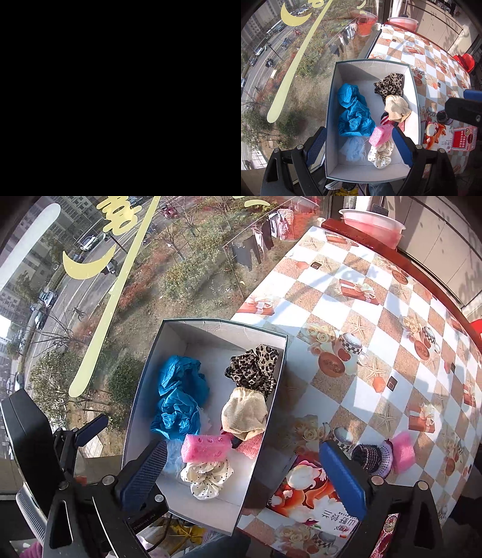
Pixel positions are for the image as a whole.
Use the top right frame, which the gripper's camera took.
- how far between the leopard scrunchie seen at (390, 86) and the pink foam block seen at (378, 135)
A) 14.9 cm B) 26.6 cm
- A
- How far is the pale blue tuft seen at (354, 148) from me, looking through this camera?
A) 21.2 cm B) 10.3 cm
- A
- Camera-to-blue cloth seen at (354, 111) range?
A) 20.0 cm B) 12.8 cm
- A
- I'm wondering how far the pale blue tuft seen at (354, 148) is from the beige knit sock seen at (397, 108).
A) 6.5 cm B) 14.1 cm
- B
